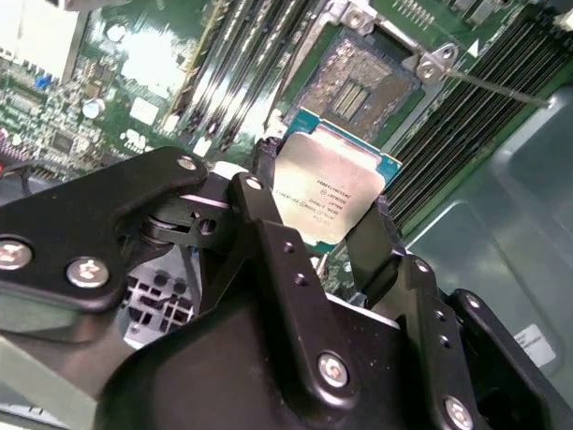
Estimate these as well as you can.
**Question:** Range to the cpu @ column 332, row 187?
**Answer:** around 147 mm

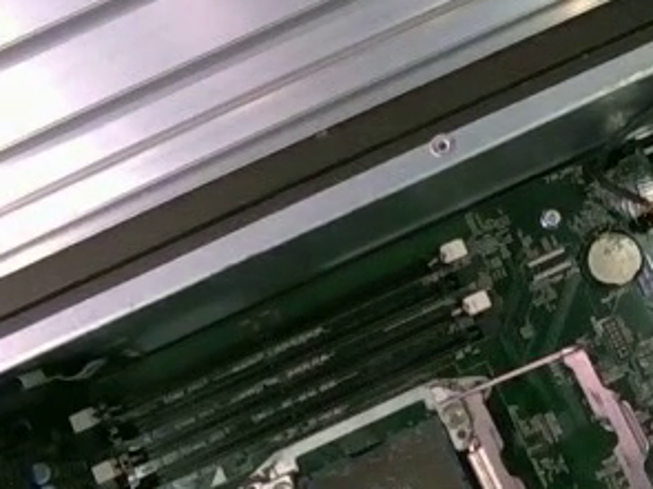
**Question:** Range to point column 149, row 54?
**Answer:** around 376 mm

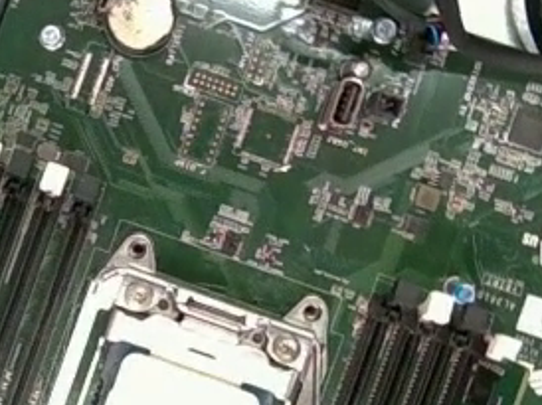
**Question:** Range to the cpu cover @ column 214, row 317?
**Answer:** around 233 mm

